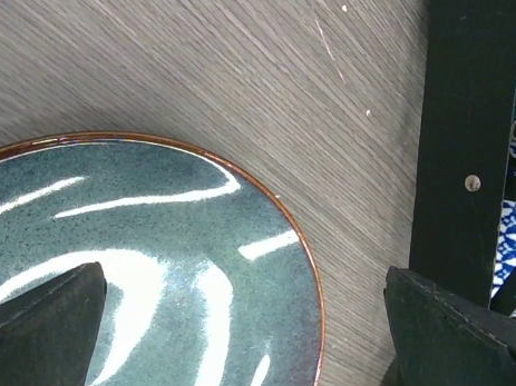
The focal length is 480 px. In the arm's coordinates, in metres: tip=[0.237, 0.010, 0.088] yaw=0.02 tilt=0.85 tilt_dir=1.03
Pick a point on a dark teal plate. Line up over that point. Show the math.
Dark teal plate: pixel (128, 201)
Where the gripper would land: (162, 234)
Error right in the picture ≈ -0.015 m
Error up in the picture ≈ 0.015 m
Picture right, in the arm's axes = (cos(yaw), sin(yaw)) = (cos(0.02), sin(0.02)) = (1.000, 0.020)
Picture up, in the arm's axes = (-sin(yaw), cos(yaw)) = (-0.020, 1.000)
Move = error right · picture right + error up · picture up = -0.015 · (1.000, 0.020) + 0.015 · (-0.020, 1.000) = (-0.015, 0.015) m
Target = tip + move = (0.237, 0.010) + (-0.015, 0.015) = (0.222, 0.025) m
Distance to move = √((-0.015)² + 0.015²) = 0.021 m
Lined up to begin with (within 0.02 m)? 0.021 ≥ 0.02, so no
